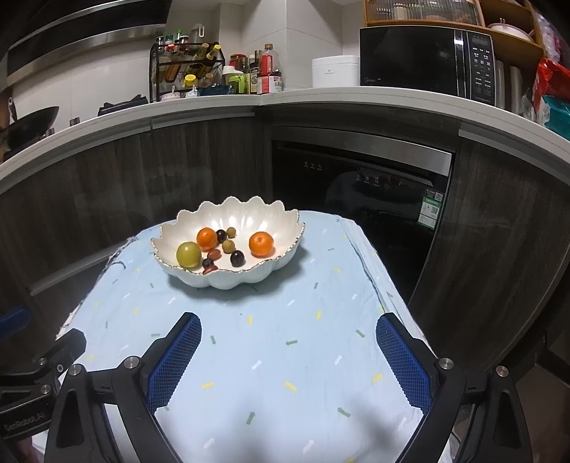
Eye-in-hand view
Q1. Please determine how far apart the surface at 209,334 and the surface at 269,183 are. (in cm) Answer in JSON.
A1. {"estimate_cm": 66.4}

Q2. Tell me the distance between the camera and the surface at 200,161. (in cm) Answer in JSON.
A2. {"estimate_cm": 67.5}

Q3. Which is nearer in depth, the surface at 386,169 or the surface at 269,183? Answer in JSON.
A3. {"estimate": "surface at 386,169"}

